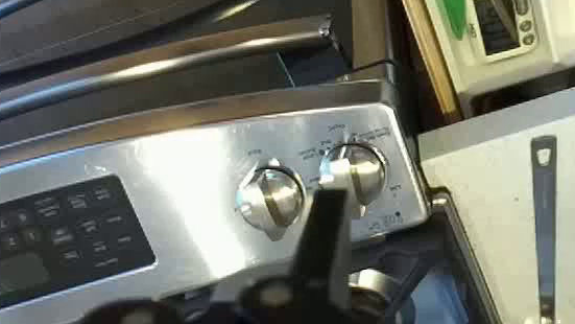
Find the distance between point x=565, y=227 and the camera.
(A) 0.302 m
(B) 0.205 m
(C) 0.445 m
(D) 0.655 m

D

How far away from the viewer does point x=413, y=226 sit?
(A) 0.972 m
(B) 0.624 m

B

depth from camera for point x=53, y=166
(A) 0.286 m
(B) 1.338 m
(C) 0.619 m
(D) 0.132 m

C

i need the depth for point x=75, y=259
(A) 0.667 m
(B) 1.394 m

A

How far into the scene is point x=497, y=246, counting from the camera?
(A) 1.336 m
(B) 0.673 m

B

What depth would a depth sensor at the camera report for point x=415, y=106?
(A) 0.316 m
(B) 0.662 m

B

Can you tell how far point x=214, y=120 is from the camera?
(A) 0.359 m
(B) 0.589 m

B

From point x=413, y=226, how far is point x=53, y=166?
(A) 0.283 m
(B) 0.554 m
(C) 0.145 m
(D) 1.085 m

A

